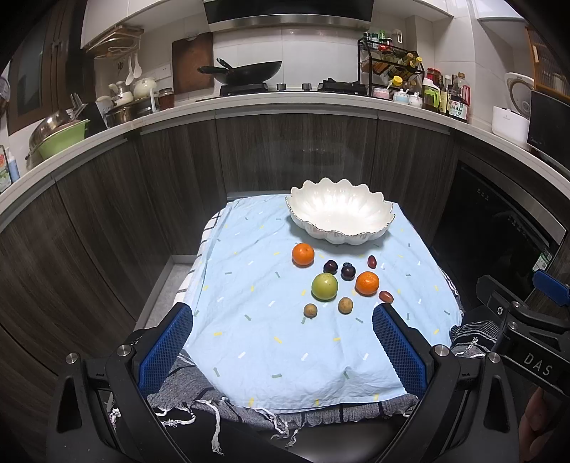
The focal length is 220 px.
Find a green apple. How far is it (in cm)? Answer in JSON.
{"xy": [325, 285], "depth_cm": 36.8}
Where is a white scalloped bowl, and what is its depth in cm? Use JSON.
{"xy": [339, 213], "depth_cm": 61.6}
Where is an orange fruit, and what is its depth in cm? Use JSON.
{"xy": [367, 285], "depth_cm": 37.4}
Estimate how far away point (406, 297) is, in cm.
36.9
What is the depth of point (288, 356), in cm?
29.6
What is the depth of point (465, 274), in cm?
66.7
